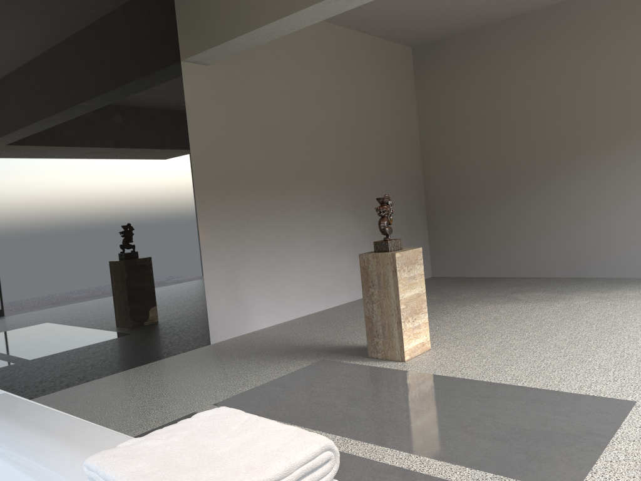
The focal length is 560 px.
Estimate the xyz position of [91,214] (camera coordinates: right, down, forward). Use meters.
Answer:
(-1.59, -0.14, 3.85)

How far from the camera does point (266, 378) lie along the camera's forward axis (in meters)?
3.45

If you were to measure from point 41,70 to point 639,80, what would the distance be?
5.42 metres

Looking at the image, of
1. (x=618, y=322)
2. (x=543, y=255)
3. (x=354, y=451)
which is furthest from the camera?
(x=543, y=255)

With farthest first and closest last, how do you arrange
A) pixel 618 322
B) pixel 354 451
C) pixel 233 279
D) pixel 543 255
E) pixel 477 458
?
pixel 543 255 → pixel 233 279 → pixel 618 322 → pixel 354 451 → pixel 477 458

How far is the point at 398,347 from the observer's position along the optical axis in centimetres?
354

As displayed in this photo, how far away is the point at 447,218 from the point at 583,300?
2.44 meters

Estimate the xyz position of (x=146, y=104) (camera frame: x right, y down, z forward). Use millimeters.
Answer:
(-1319, -987, 4216)

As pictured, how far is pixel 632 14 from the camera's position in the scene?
557 cm

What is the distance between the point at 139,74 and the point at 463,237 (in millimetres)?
4401

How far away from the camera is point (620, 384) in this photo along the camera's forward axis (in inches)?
109

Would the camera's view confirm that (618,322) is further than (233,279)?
No

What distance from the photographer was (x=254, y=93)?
5065 millimetres

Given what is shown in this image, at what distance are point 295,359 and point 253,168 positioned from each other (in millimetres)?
1920

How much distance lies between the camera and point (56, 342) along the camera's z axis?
3.63 metres

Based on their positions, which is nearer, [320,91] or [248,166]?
[248,166]

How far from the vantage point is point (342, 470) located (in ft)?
7.04

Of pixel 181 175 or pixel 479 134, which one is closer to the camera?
pixel 181 175

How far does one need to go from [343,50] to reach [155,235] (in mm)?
3162

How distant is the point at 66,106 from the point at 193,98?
3.50ft

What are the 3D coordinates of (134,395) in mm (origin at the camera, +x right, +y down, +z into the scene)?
(-1127, 974, 3370)

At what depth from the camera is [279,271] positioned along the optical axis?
5205mm

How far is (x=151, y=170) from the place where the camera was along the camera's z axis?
4.22 meters
